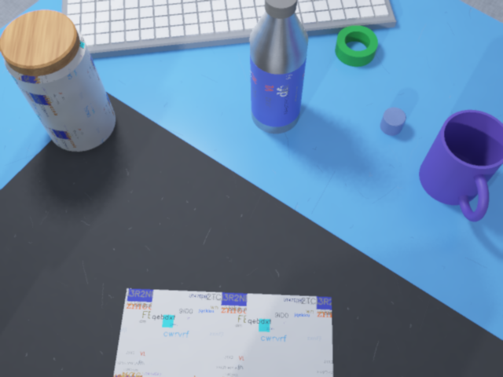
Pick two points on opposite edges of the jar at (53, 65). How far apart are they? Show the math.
Physical size ~ 16.0 cm
Edges: (21, 15), (102, 142)
Size in pixels = sqrt((102 - 21)**2 + (142 - 15)**2) = 151 px
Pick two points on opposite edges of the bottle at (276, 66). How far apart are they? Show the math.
Physical size ~ 5.6 cm
Edges: (250, 66), (305, 66)
Size in pixels = 305 - 250 = 55 px
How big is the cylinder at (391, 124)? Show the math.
Physical size ~ 3.3 cm
Edges: (387, 135), (398, 107)
Size in pixels = sqrt((398 - 387)**2 + (135 - 107)**2) = 30 px
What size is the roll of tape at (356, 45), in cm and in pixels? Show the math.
Physical size ~ 5.0 cm
Edges: (337, 42), (376, 50)
Size in pixels = sqrt((376 - 337)**2 + (50 - 42)**2) = 40 px
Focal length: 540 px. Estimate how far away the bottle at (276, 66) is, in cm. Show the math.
Depth = focal length * physical size / size in pixels = 540 * 5.6 / 55 = 55.0 cm
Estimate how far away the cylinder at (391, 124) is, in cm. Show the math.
Depth = focal length * physical size / size in pixels = 540 * 3.3 / 30 = 59.4 cm
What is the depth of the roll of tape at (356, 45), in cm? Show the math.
Depth = focal length * physical size / size in pixels = 540 * 5.0 / 40 = 67.5 cm
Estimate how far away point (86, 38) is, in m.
0.692
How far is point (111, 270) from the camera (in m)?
0.569
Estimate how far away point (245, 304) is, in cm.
55.1
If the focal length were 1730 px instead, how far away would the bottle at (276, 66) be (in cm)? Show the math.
Depth = focal length * physical size / size in pixels = 1730 * 5.6 / 55 = 176.1 cm
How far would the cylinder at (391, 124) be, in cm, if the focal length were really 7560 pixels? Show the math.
Depth = focal length * physical size / size in pixels = 7560 * 3.3 / 30 = 831.6 cm
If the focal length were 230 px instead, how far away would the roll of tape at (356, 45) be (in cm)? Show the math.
Depth = focal length * physical size / size in pixels = 230 * 5.0 / 40 = 28.8 cm
